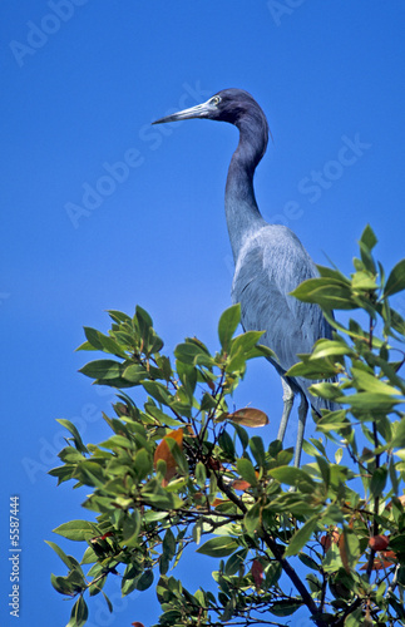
Prompt: Which one is more distant from the lens: the spot at pixel (342, 287) or the little blue heron near (266, 255)?
Response: the little blue heron near (266, 255)

Prompt: Which one is more distant from the lens: the spot at pixel (123, 477) or the spot at pixel (241, 296)?
Response: the spot at pixel (241, 296)

Prompt: how far between the spot at pixel (342, 287) and the little blue heron near (266, 255)
Response: 20.9 inches

Prompt: At what distance from the camera does the spot at pixel (351, 284) appear?
Response: 26.9 inches

Prompt: Please estimate how far the spot at pixel (241, 296) lies from the spot at pixel (123, 477).
Response: 21.0 inches

